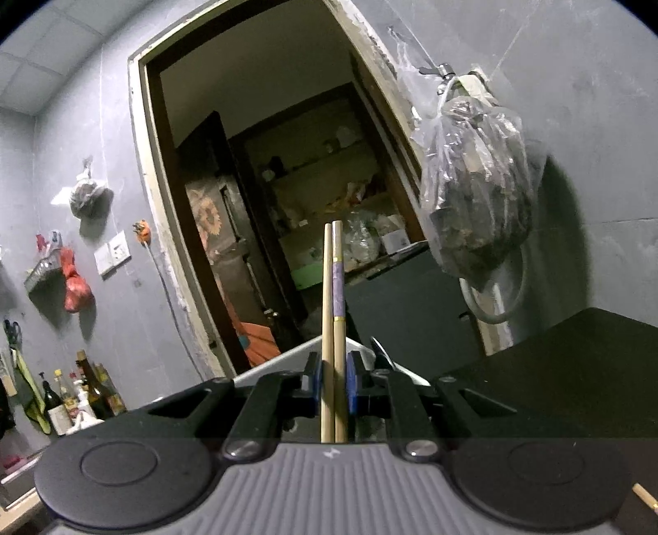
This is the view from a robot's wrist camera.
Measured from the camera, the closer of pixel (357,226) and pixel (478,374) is pixel (478,374).
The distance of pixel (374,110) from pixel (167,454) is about 1.971m.
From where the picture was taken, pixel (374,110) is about 1.652m away.
